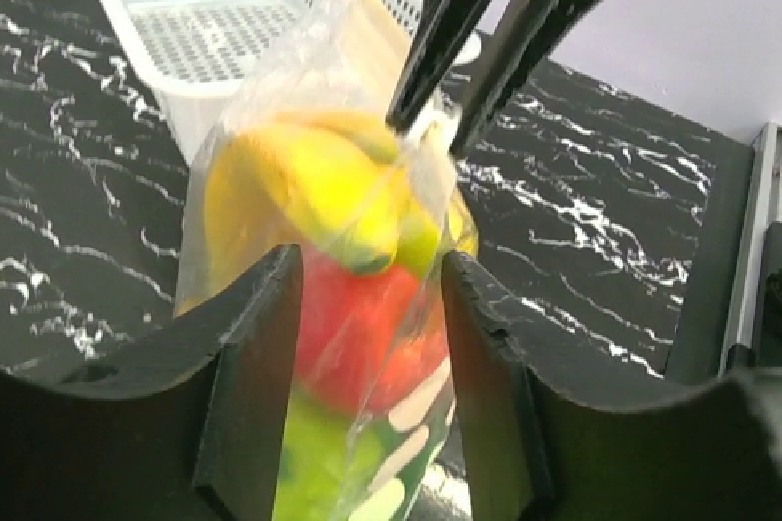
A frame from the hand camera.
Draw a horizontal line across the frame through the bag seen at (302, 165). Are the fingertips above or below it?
below
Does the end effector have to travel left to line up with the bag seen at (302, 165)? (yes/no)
yes
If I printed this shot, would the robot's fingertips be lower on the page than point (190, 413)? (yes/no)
no
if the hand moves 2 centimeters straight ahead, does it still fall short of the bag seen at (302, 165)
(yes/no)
yes
